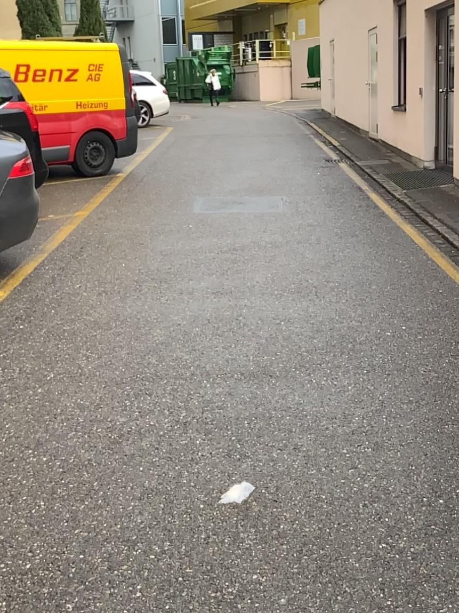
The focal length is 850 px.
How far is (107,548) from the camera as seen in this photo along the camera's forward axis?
2.89 m

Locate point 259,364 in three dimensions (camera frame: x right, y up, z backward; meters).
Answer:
(0.16, -0.30, -4.44)

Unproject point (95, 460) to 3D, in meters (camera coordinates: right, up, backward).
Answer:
(-0.53, -0.61, -3.48)

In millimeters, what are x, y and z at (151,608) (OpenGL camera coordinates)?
(-226, -875, -2587)

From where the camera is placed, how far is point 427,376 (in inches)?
169

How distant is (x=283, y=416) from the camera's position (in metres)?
3.86

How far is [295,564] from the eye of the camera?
278cm

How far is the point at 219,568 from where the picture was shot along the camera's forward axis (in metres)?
2.77

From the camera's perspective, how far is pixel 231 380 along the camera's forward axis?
4.24 m

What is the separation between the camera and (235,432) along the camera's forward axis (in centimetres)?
370

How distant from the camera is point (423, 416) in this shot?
385cm

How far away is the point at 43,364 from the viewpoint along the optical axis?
4.49 m
